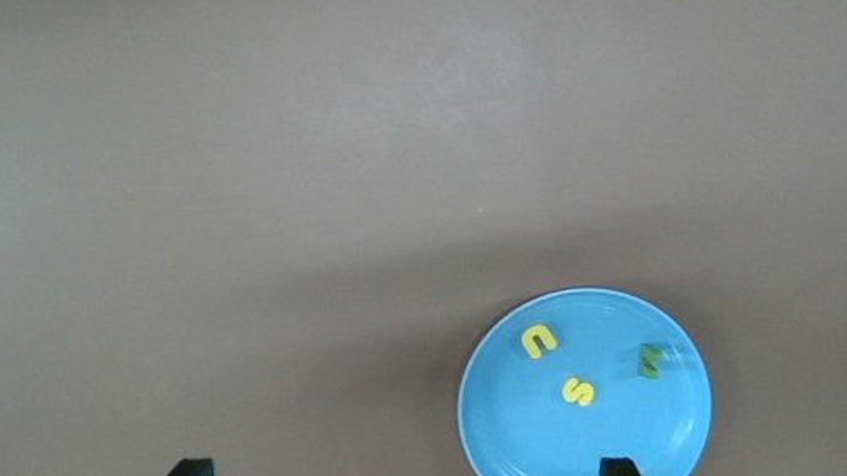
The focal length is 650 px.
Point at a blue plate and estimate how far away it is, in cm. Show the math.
Location: (585, 377)
Edges: (465, 451), (700, 359)
Span in pixels = sqrt((700 - 465)^2 + (451 - 359)^2) = 252 px
Real span ≈ 19.6 cm
Distance = focal length * real span / span in pixels = 650 * 19.6 / 252 = 50.6 cm
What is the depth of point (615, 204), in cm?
51.4
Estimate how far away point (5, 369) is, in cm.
53.6
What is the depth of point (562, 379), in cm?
52.3
